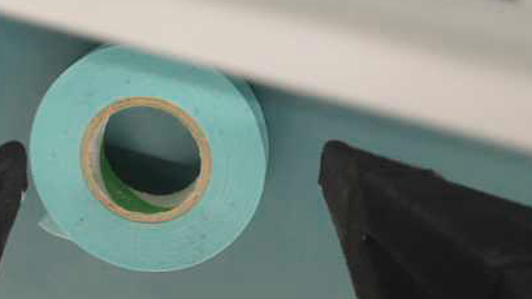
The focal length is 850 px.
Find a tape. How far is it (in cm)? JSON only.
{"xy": [138, 230], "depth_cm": 19.1}
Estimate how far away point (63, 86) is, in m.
0.185
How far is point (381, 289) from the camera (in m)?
0.127
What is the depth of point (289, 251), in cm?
19.9
